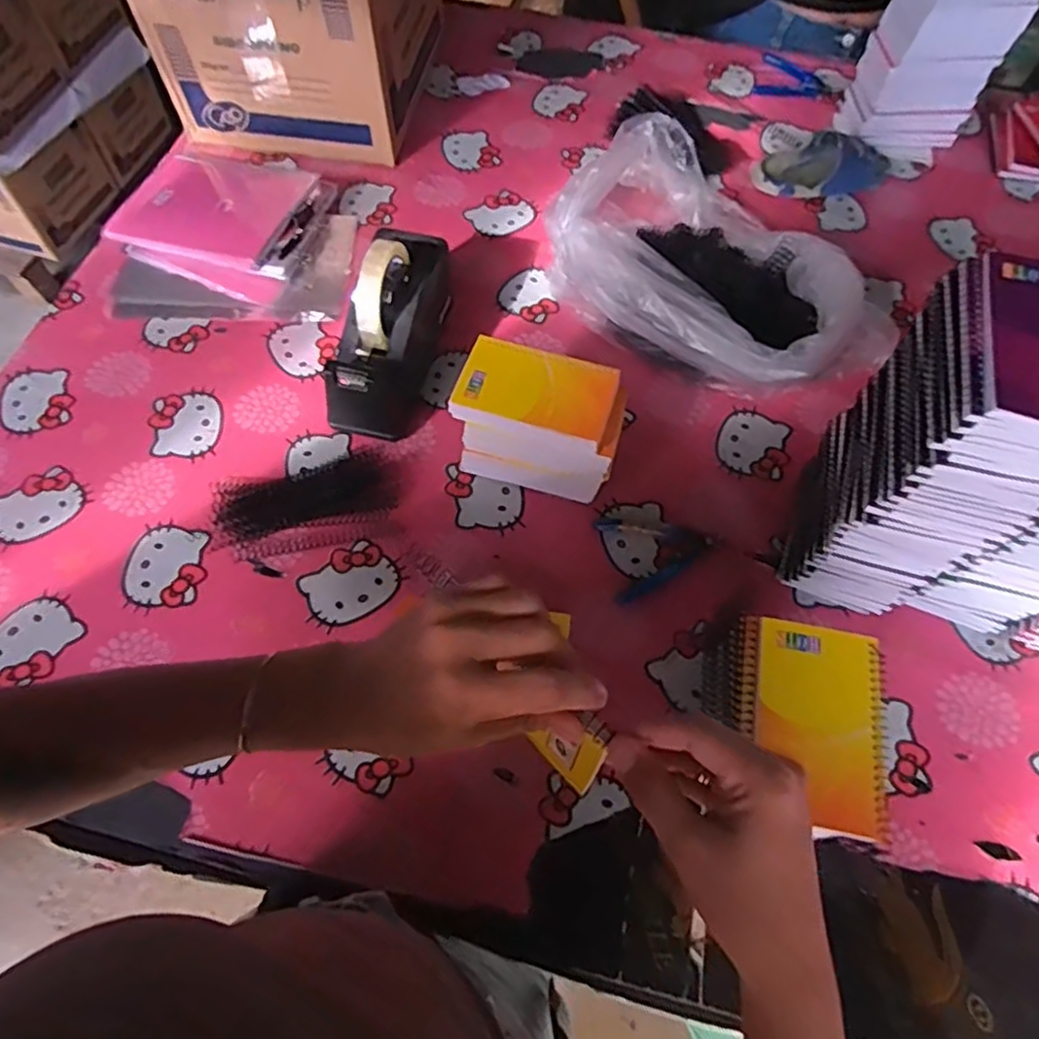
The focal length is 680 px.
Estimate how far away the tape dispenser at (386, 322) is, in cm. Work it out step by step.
Edge pixels: (422, 234), (355, 434)
Physical size ≈ 20.9 cm
Size in pixels = √((422 - 355)² + (434 - 234)²) = 211 px
Depth = focal length × physical size / size in pixels = 680 × 20.9 / 211 = 67.4 cm
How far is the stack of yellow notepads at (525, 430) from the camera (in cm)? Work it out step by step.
Edge pixels: (449, 396), (619, 441)
Physical size ≈ 16.1 cm
Size in pixels = √((619 - 449)² + (441 - 396)²) = 176 px
Depth = focal length × physical size / size in pixels = 680 × 16.1 / 176 = 62.2 cm
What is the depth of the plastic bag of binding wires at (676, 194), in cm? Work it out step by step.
Edge pixels: (600, 151), (878, 367)
Physical size ≈ 38.0 cm
Size in pixels = √((878 - 600)² + (367 - 151)²) = 352 px
Depth = focal length × physical size / size in pixels = 680 × 38.0 / 352 = 73.4 cm
